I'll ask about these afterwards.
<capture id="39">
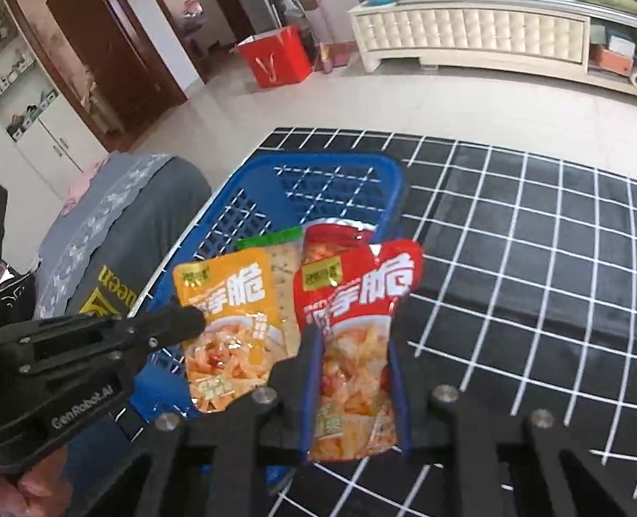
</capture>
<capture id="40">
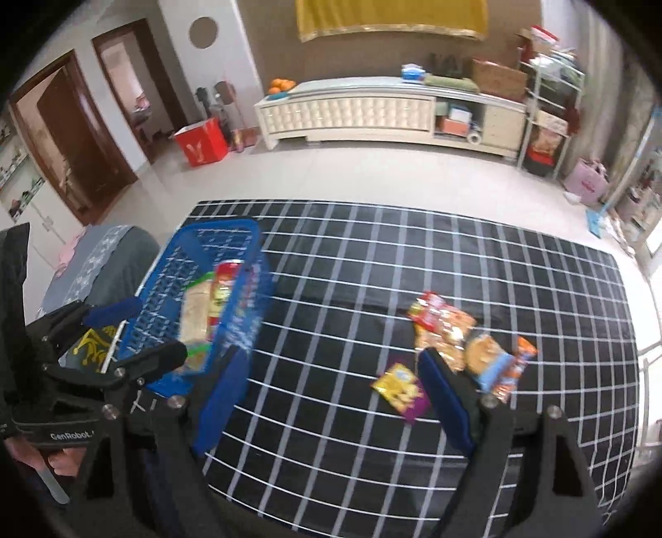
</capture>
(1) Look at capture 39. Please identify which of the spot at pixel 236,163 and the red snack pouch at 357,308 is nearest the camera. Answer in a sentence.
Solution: Depth-wise, of the spot at pixel 236,163 and the red snack pouch at 357,308, the nearer is the red snack pouch at 357,308.
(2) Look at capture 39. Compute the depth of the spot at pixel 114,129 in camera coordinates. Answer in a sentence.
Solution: From where the picture was taken, the spot at pixel 114,129 is about 272.6 centimetres away.
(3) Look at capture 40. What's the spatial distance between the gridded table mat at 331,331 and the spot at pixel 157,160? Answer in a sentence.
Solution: Measured point to point, the gridded table mat at 331,331 and the spot at pixel 157,160 are 331.9 centimetres apart.
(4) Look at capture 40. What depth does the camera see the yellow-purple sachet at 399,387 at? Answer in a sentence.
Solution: Along the camera's viewing axis, the yellow-purple sachet at 399,387 is 29.9 centimetres out.
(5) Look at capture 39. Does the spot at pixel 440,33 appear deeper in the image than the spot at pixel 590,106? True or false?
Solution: True
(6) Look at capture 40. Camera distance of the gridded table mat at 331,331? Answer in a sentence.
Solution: The camera is separated from the gridded table mat at 331,331 by 36.9 centimetres.
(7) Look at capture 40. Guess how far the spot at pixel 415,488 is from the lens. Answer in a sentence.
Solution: Along the camera's viewing axis, the spot at pixel 415,488 is 22.6 centimetres out.
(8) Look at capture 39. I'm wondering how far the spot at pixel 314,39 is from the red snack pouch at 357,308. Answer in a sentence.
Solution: The distance of the red snack pouch at 357,308 from the spot at pixel 314,39 is about 215.2 centimetres.
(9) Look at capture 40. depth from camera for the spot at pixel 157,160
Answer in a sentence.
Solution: The camera depth at the spot at pixel 157,160 is 232.5 centimetres.
